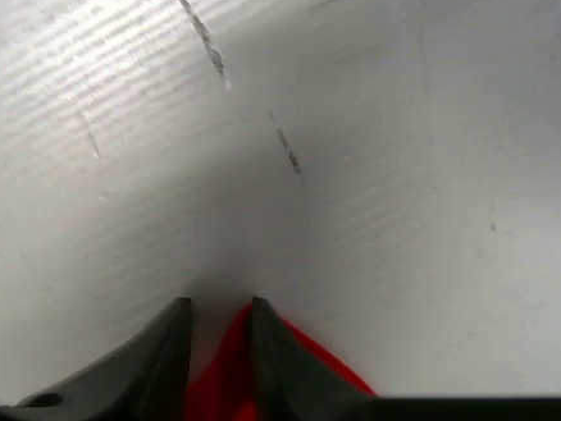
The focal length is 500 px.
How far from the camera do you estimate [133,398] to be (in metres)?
0.075

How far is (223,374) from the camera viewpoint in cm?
14.8

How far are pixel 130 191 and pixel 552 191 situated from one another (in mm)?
118

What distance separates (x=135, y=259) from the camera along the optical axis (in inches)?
5.50

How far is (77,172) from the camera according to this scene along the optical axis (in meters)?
0.132

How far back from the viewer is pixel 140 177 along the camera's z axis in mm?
134

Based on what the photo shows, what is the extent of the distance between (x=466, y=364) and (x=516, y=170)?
0.205 ft

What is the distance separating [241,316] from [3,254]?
7.0cm

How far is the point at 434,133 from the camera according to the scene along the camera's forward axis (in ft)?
0.456

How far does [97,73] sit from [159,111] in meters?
0.018

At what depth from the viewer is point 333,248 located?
0.476 ft

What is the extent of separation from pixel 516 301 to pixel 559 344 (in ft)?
0.076

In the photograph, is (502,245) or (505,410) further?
(502,245)

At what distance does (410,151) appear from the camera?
0.140 metres

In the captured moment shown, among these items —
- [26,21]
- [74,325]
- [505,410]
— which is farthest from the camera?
[74,325]

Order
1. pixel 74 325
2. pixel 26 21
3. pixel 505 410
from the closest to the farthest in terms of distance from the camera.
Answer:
1. pixel 505 410
2. pixel 26 21
3. pixel 74 325

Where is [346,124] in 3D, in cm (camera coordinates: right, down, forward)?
(1.7, -2.2, 13.6)

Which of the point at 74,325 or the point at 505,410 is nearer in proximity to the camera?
the point at 505,410

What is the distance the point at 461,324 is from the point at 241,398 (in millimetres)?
72

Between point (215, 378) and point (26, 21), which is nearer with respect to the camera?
point (26, 21)

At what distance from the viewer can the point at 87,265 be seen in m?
0.139

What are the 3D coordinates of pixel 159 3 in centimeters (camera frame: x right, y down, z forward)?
(-2.9, -5.0, 12.3)

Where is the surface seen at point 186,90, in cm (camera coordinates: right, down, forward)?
(-2.4, -3.0, 12.9)
